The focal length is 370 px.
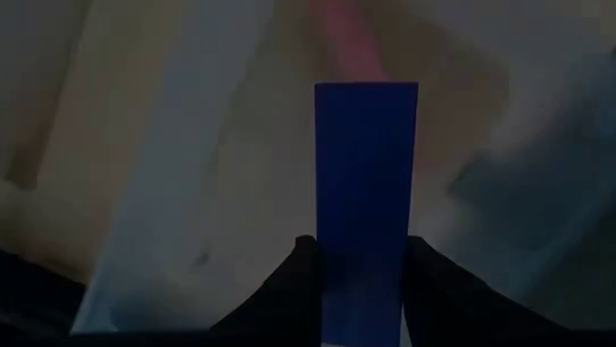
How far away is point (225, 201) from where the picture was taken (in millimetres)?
193

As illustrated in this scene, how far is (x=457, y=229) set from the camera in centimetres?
19.0

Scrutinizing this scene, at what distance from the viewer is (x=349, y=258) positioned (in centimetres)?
9.3

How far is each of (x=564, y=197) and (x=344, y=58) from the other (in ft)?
0.434

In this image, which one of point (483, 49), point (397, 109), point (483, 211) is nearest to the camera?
point (397, 109)

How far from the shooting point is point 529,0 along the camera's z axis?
149 mm

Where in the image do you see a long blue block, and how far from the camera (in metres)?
[364, 186], 0.087 metres

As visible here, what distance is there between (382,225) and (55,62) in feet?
0.551

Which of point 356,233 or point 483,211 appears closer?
point 356,233

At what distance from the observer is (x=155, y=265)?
0.212 meters

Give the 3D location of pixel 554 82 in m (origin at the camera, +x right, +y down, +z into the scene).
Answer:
(0.111, -0.041, 0.160)

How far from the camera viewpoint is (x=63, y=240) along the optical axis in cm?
20.9

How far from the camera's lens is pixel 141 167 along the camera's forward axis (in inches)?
7.46

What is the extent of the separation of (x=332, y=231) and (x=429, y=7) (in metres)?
0.113

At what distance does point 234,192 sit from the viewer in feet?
0.625

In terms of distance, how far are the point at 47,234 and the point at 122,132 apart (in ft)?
0.263

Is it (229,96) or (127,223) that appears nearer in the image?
(229,96)

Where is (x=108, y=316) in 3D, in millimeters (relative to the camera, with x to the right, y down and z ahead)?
(-118, 85, 221)
